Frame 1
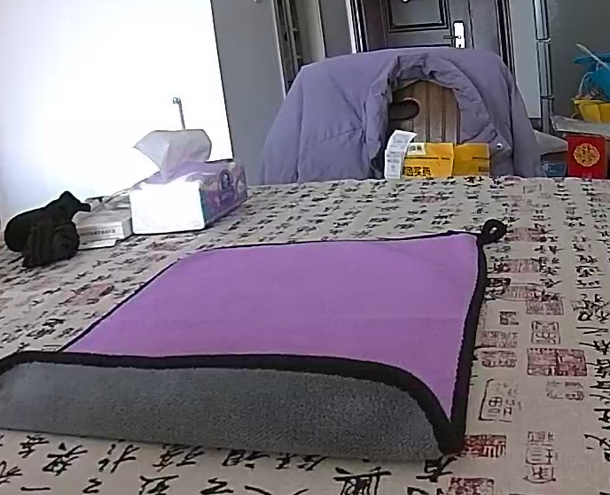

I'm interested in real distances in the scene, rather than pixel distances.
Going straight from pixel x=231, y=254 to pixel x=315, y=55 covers 13.5 feet.
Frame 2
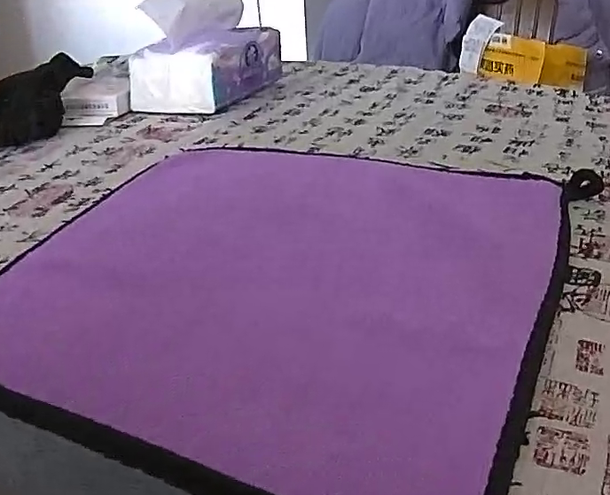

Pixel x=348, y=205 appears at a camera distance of 1.3 feet.
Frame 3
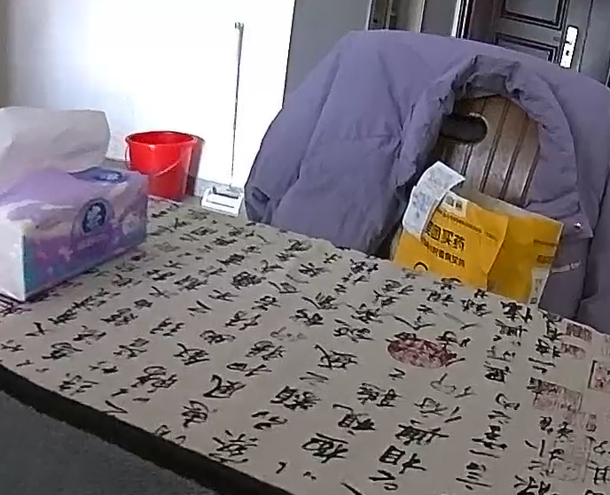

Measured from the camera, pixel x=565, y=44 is 14.1 feet away.
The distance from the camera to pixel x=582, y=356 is 1.5 feet.
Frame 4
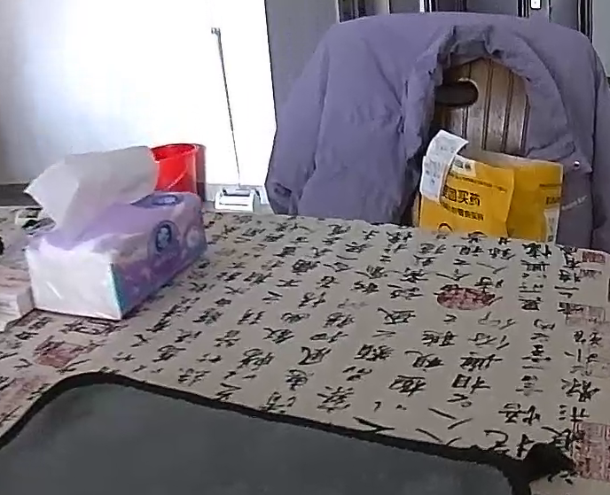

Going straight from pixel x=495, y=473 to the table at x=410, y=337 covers 0.5 feet.
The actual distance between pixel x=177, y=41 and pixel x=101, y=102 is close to 1.9 feet.
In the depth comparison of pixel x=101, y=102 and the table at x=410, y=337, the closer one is the table at x=410, y=337.
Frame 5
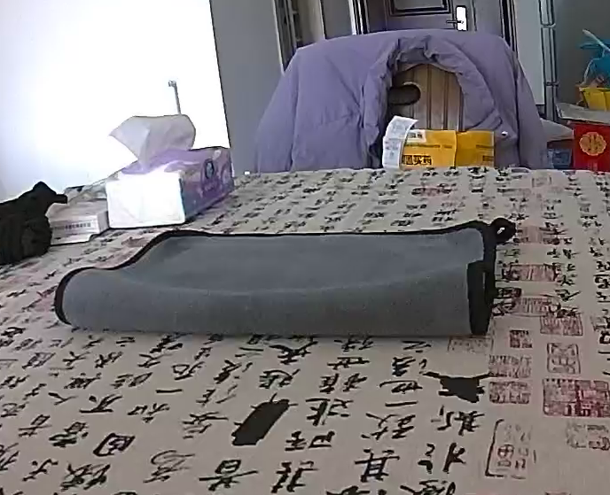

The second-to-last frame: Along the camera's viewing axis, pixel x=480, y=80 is 3.2 feet out.
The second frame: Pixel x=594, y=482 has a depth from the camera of 0.7 feet.
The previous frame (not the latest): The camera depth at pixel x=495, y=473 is 1.0 feet.
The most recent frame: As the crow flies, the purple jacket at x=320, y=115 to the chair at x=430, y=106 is 0.7 feet.
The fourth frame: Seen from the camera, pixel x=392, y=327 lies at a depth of 1.5 feet.
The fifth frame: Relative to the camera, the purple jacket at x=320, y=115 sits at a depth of 4.2 feet.
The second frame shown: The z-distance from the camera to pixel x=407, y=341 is 0.9 feet.
